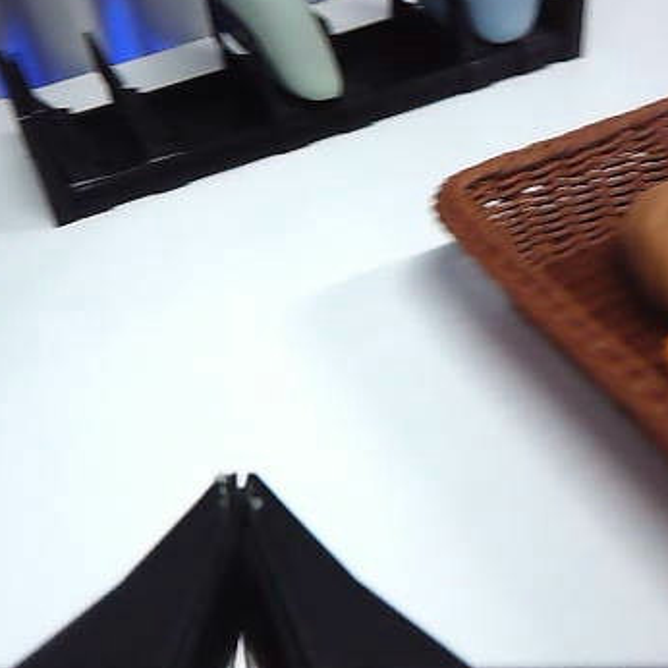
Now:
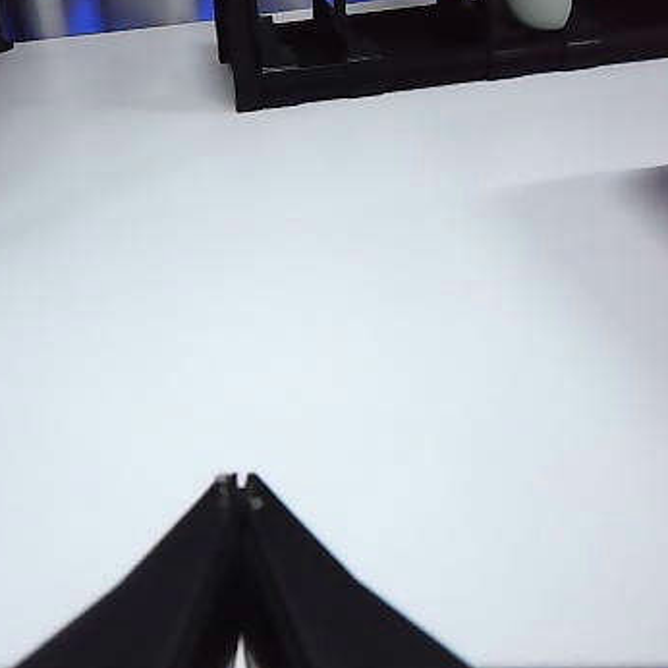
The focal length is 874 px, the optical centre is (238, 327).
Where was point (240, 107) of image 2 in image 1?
[59, 221]
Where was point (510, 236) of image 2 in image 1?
[315, 351]
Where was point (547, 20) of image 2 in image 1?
[321, 92]
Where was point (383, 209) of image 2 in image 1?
[204, 334]
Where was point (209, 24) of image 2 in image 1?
[9, 107]
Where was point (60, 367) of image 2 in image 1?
out of view
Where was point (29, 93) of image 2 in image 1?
out of view
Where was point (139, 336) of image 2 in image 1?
[6, 533]
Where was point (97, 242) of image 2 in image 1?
out of view
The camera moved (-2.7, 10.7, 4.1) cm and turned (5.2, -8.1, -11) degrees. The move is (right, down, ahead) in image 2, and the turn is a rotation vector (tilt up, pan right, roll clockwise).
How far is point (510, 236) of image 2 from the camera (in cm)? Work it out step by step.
Same point in image 1: (315, 351)
Lens distortion: small
Corrected for the turn = (315, 351) rotated by (-5.2, 8.1, 11) degrees = (428, 459)
Parallax in y = 459 - 236 = 223 px
Pixels from centre = 459 - 327 = 132 px
Depth = (focal length * move down - pixels from centre * move ahead) / parallax = (874 * 10.7 - 132 * 4.1) / 223 = (9351.8 - 541.2) / 223 = 8810.6 / 223 = 39.5 cm
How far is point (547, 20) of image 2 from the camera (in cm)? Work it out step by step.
Same point in image 1: (321, 92)
Lens distortion: small
Corrected for the turn = (321, 92) rotated by (-5.2, 8.1, 11) degrees = (481, 202)
Parallax in y = 202 - 20 = 182 px
Pixels from centre = 202 - 327 = -125 px
Depth = (focal length * move down - pixels from centre * move ahead) / parallax = (874 * 10.7 - (-125) * 4.1) / 182 = (9351.8 - (-512.5)) / 182 = 9864.3 / 182 = 54.2 cm
